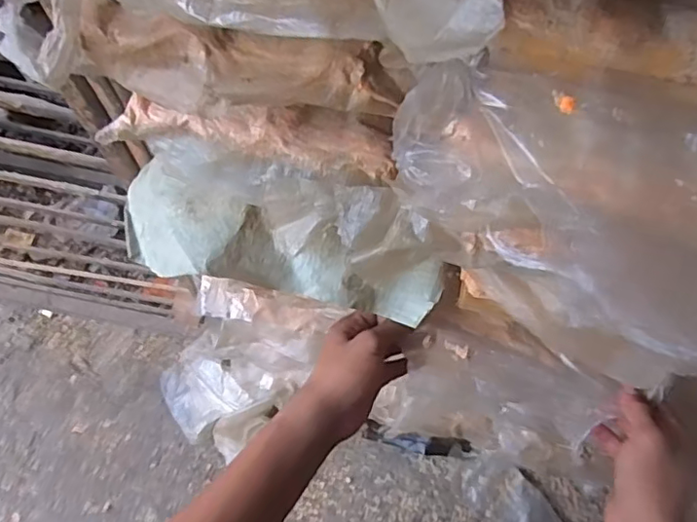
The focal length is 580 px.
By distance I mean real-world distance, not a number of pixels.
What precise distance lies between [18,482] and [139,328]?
42.5 centimetres

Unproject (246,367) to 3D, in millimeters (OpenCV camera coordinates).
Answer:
(-223, 233, 1270)

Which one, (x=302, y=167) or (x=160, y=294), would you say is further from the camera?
(x=160, y=294)

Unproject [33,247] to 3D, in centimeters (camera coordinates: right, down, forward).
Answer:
(-80.7, -3.4, 148.7)

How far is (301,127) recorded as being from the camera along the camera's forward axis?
0.402m

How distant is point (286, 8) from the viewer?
232 mm

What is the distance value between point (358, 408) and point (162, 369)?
1.048 m

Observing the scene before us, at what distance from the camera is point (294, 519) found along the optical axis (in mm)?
1302

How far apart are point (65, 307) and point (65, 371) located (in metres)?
0.158

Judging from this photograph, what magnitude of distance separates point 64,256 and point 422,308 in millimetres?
1293

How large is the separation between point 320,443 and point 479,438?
0.756 meters

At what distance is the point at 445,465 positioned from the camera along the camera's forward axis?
1.329m

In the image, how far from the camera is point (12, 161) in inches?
58.60

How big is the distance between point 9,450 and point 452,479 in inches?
40.16

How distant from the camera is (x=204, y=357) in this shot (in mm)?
1309

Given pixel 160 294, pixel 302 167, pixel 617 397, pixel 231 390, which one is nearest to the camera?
pixel 302 167

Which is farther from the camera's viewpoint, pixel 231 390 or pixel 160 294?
pixel 160 294

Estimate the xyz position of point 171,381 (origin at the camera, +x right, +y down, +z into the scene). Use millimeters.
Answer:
(-420, 286, 1380)

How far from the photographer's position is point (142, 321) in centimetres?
141.5

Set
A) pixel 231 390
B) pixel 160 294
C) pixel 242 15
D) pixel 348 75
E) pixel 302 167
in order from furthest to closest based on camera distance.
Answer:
pixel 160 294
pixel 231 390
pixel 302 167
pixel 348 75
pixel 242 15

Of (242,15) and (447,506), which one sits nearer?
(242,15)

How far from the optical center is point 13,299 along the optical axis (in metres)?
1.435

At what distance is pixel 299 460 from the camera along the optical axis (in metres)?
0.428
